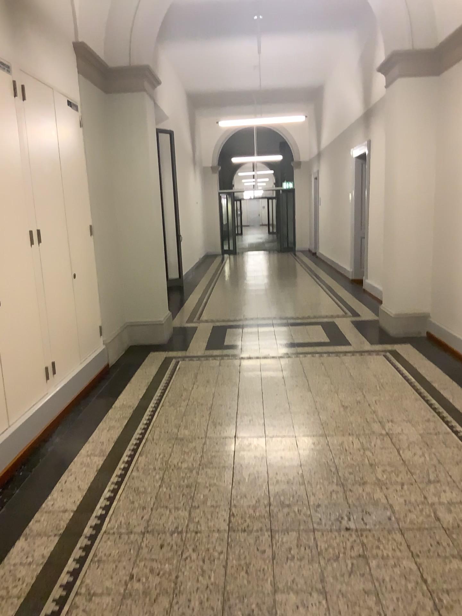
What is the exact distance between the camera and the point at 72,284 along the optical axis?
4.35 metres

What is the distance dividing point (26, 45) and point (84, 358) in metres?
2.53

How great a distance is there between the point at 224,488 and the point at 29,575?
1.06m

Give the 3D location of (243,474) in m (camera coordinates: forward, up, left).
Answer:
(2.99, -1.01, -0.08)

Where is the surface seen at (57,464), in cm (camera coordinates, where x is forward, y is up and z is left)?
(318, -102, 107)

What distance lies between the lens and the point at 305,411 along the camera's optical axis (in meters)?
3.88

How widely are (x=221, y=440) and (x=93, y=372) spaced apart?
1904 mm

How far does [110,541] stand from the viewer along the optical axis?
241 cm

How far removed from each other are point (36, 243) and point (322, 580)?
9.06ft

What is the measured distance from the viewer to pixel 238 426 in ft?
12.0

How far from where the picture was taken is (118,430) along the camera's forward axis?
11.9 ft

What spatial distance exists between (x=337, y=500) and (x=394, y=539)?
383 mm

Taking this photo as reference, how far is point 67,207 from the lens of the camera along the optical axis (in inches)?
167

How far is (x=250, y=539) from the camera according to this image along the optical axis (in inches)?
94.0

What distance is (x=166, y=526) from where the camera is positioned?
8.21 ft

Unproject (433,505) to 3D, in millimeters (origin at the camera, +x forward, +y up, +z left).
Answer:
(2611, -1042, -1037)

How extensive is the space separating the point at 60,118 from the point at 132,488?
2928 millimetres

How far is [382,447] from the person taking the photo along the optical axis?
3.25 meters
